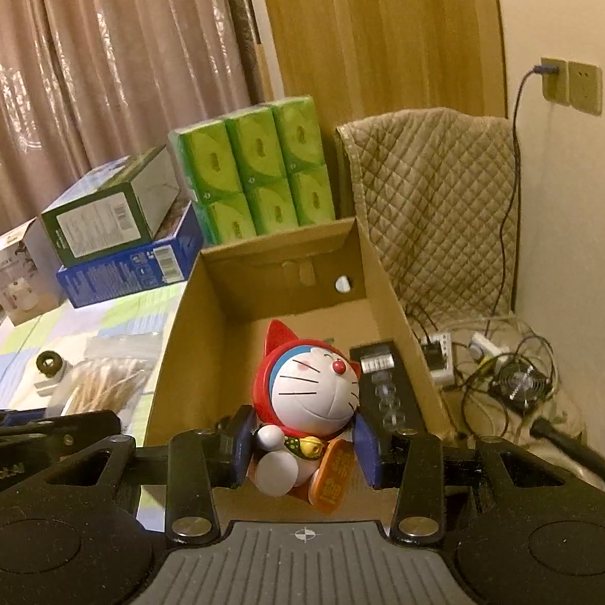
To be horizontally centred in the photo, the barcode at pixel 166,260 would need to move right.
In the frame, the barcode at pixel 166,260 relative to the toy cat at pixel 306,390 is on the left.
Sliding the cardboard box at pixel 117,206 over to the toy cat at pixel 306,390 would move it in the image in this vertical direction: down.
